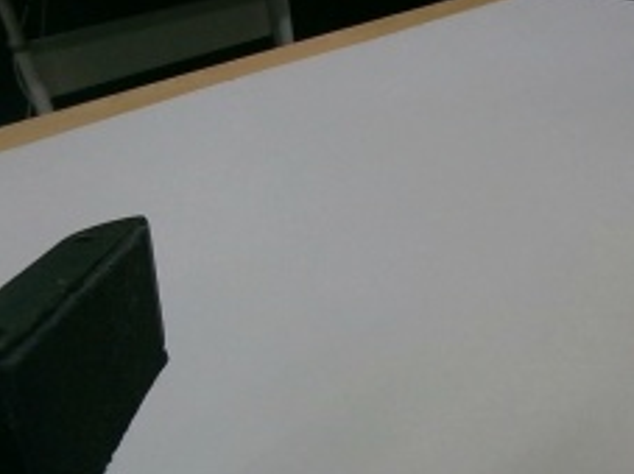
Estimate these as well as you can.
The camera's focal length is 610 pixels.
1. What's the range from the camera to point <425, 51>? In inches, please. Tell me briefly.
Looks like 21.6 in.
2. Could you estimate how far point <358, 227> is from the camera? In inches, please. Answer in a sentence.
Point <358, 227> sits about 12.8 in away.
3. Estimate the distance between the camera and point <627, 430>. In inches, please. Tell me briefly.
Roughly 7.9 in from the viewpoint.
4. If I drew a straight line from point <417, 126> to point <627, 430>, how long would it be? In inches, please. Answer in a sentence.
They're about 10.4 in apart.
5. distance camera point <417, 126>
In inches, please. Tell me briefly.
Roughly 16.5 in from the viewpoint.
